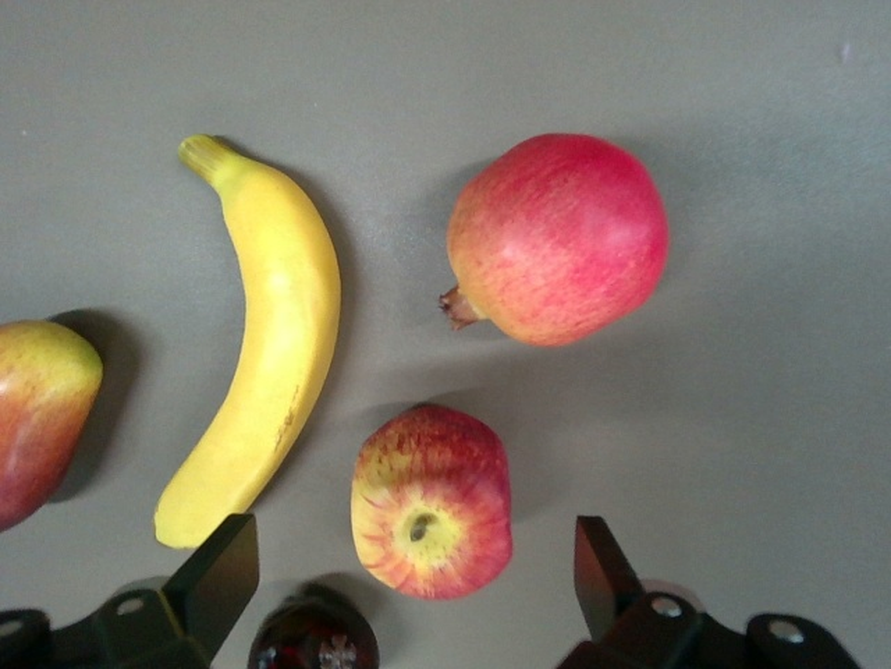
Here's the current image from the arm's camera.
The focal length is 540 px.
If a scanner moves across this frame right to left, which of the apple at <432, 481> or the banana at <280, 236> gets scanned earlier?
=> the apple
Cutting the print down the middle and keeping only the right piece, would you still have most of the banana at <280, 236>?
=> no
